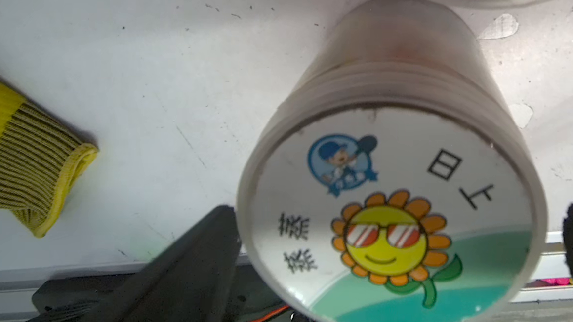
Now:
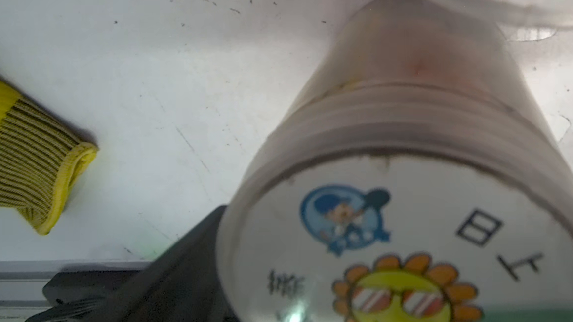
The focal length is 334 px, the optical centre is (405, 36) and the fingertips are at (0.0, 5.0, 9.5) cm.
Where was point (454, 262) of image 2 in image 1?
[427, 196]
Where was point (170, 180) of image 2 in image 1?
[168, 179]
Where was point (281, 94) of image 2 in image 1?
[276, 91]
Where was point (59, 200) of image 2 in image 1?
[59, 200]
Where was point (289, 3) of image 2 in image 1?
[285, 8]
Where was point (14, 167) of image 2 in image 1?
[16, 168]
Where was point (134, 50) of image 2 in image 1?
[139, 54]
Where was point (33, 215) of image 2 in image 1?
[31, 216]
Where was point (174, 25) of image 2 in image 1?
[179, 30]
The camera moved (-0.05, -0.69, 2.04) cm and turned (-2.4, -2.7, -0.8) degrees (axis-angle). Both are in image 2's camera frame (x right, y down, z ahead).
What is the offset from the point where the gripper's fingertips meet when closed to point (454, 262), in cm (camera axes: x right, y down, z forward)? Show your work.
In image 1: (427, 196)
Lens distortion: small
Without the rotation = (427, 196) rotated by (2.4, 2.7, 0.8) degrees = (440, 180)
Parallax in y = 180 - 262 = -82 px
Pixels from centre = 180 - 36 = 144 px
Depth = (focal length · move down - pixels from centre · move ahead) / parallax = (334 · (-0.69) - 144 · 2.04) / (-82) = (-230.46 - 293.76) / (-82) = -524.22 / (-82) = 6.4 cm
Right of the camera ≈ 0.9 cm
Down from the camera ≈ 4.1 cm
From the fingertips = (right, down, depth) - fingertips = (0.9, 4.1, 6.4) - (0.0, 5.0, 9.5) = (0.9, -0.9, -3.1) cm
Between the fingers? no
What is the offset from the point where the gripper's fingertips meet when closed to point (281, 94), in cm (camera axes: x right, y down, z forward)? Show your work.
In image 1: (276, 91)
Lens distortion: small
Without the rotation = (276, 91) rotated by (2.4, 2.7, 0.8) degrees = (294, 74)
Parallax in y = 74 - 94 = -20 px
Pixels from centre = 74 - 36 = 38 px
Depth = (focal length · move down - pixels from centre · move ahead) / parallax = (334 · (-0.69) - 38 · 2.04) / (-20) = (-230.46 - 77.52) / (-20) = -307.98 / (-20) = 15.4 cm
Right of the camera ≈ -5.7 cm
Down from the camera ≈ 2.5 cm
From the fingertips = (right, down, depth) - fingertips = (-5.7, 2.5, 15.4) - (0.0, 5.0, 9.5) = (-5.7, -2.5, 5.9) cm
Between the fingers? no
